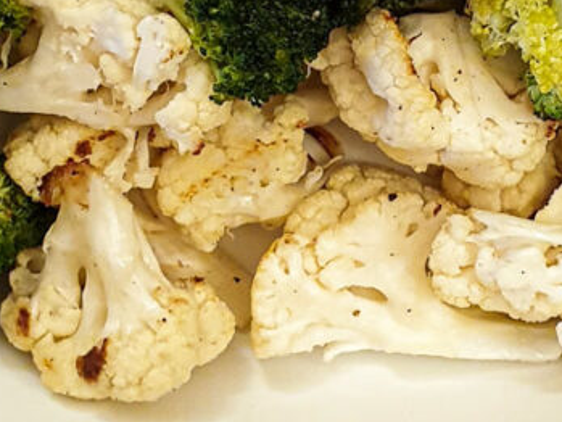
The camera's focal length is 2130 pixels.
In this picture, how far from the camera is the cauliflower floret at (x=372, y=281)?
Around 43.1 centimeters.
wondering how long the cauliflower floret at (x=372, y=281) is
My estimate is 6.1 centimeters.
